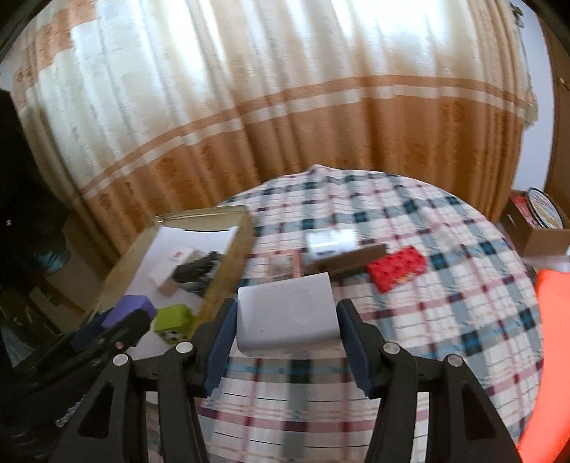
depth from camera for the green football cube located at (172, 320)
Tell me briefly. It's about 7.9 inches away.
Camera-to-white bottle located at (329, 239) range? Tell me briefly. It's roughly 10.1 inches from the lens.
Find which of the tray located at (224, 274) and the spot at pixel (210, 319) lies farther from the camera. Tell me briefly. That's the tray located at (224, 274).
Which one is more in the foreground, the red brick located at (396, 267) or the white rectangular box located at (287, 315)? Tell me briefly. The white rectangular box is closest.
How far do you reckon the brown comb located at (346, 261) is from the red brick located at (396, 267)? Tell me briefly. Straight line: 2.2 inches.
